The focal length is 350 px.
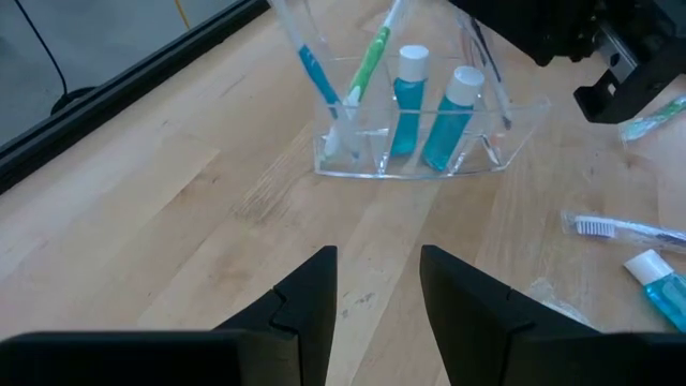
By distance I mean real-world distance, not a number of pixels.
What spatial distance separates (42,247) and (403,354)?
265 millimetres

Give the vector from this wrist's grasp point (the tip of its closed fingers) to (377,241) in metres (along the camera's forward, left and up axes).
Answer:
(0.164, -0.015, -0.016)

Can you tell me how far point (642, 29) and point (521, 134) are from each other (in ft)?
0.63

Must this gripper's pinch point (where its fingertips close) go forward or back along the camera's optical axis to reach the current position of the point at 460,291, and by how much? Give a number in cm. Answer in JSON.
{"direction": "back", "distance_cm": 3.3}

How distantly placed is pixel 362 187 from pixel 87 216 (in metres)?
0.22

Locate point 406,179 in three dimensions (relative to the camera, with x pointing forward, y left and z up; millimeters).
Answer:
(313, -55, 15)

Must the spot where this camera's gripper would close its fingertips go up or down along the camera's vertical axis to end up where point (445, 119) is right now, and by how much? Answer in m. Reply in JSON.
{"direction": "up", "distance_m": 0.080}

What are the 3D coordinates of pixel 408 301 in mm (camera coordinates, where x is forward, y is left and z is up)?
(247, -45, -75)

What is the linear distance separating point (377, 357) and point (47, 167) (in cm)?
30.5

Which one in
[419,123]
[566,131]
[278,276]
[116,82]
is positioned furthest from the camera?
[566,131]

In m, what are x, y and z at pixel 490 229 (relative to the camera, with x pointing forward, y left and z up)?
(0.289, -0.121, -0.028)

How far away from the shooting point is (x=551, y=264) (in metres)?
0.27

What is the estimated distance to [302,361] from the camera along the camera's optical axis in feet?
0.20

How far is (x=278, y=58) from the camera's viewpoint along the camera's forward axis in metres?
0.40

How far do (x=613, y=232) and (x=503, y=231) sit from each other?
0.10 metres

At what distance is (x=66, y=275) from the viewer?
23.7 cm

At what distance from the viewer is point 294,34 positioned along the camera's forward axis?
0.682 feet

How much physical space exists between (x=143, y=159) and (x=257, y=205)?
0.11 meters

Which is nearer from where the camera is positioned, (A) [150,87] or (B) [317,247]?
(B) [317,247]

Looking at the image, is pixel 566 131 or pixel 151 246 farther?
pixel 566 131

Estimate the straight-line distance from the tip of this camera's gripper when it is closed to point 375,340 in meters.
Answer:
0.14

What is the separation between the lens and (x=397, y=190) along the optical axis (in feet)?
1.00

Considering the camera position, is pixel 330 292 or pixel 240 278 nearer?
pixel 330 292

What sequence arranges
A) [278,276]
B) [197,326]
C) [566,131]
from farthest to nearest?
[566,131]
[278,276]
[197,326]

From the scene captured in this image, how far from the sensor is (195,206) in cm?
27.8

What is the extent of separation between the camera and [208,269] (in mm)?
248

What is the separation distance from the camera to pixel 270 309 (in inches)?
2.60
